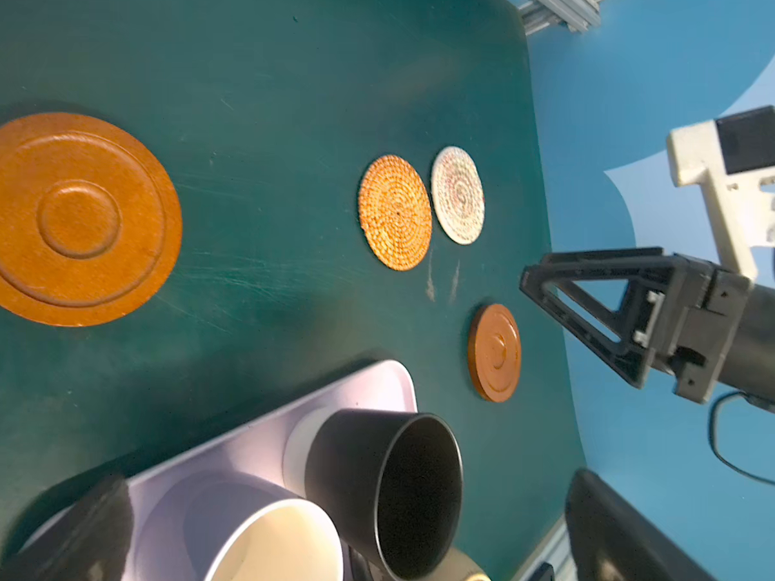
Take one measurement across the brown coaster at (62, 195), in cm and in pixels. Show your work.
True span ≈ 10.7 cm
Edge pixels: (64, 113), (64, 325)
Apparent span = 325 − 113 = 212 px
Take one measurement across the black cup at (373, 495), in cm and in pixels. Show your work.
True span ≈ 10.3 cm
Edge pixels: (305, 491), (461, 501)
Apparent span = √((461 − 305)² + (501 − 491)²) = 156 px
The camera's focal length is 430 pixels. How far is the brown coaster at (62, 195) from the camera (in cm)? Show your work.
Distance from the camera = focal length × true span / apparent span = 430 × 10.7 / 212 = 21.7 cm
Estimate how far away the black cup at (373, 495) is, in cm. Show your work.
Distance from the camera = focal length × true span / apparent span = 430 × 10.3 / 156 = 28.4 cm
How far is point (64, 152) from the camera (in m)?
0.235
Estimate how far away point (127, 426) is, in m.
0.248
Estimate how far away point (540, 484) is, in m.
0.584
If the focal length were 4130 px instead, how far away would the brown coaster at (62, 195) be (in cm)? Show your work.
Distance from the camera = focal length × true span / apparent span = 4130 × 10.7 / 212 = 208.4 cm
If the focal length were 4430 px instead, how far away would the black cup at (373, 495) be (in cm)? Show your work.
Distance from the camera = focal length × true span / apparent span = 4430 × 10.3 / 156 = 292.5 cm
